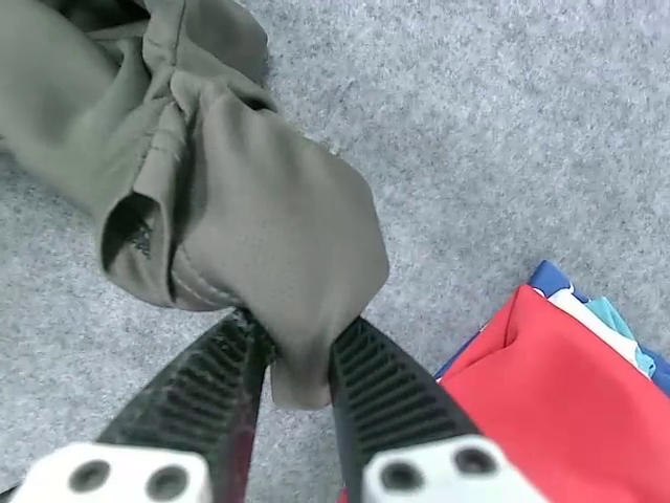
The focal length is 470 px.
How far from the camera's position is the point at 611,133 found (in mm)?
288

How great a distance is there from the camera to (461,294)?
0.960 ft

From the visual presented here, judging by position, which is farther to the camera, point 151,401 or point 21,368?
point 21,368

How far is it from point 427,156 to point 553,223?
0.09 metres

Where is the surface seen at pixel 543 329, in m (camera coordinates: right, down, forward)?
(0.103, 0.040, 0.229)

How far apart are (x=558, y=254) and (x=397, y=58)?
15.7 centimetres

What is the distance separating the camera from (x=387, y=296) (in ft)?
0.93

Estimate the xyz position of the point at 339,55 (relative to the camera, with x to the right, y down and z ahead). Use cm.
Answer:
(0.6, -10.1, 25.2)

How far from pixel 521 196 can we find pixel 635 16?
4.79 inches

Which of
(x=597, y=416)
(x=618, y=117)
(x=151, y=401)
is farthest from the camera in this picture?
(x=618, y=117)

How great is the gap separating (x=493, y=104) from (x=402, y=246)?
9.6 centimetres

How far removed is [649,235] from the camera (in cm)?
30.9

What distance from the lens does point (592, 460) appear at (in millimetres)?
242

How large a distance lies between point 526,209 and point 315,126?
0.450ft

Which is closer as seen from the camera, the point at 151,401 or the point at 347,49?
the point at 151,401

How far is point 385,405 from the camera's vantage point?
95mm

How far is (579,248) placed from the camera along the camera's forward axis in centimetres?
30.2

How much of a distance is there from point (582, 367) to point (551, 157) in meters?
0.12

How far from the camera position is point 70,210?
0.25 m

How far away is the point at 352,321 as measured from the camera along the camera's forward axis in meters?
0.12

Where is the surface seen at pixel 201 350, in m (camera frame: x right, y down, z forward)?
(-0.029, 0.024, 0.107)

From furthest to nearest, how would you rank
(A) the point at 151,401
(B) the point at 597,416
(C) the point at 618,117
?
(C) the point at 618,117
(B) the point at 597,416
(A) the point at 151,401
